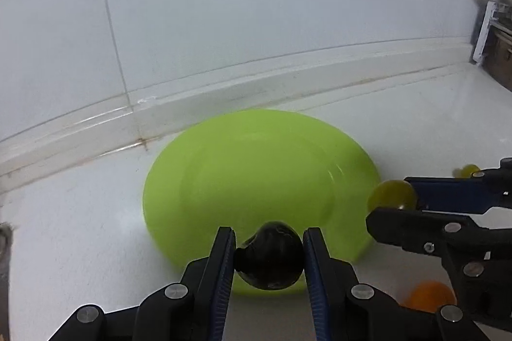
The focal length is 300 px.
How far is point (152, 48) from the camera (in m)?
0.29
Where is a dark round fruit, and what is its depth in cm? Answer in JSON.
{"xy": [270, 256], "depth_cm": 11.2}
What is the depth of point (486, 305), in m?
0.06
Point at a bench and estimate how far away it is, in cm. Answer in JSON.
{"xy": [86, 218], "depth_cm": 25.4}
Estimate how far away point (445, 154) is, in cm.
32.8
